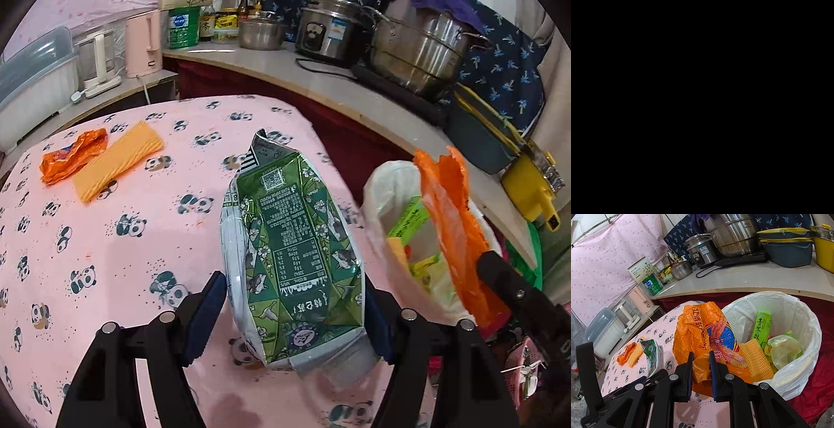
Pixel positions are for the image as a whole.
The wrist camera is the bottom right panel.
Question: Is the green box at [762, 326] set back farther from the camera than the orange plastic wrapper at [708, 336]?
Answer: yes

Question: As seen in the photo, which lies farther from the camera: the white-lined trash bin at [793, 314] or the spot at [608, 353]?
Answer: the spot at [608, 353]

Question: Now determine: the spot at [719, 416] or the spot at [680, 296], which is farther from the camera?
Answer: the spot at [680, 296]

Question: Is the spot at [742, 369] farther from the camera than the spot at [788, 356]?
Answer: no

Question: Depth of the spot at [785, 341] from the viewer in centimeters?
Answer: 18.2 cm

